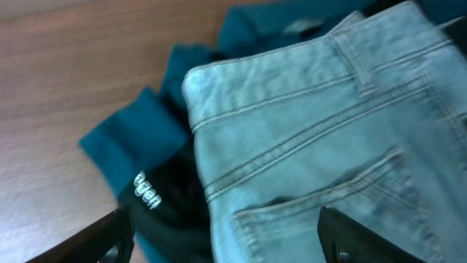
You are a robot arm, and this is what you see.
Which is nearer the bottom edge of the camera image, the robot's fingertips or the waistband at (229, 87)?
the robot's fingertips
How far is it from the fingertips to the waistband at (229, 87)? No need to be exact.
9 cm
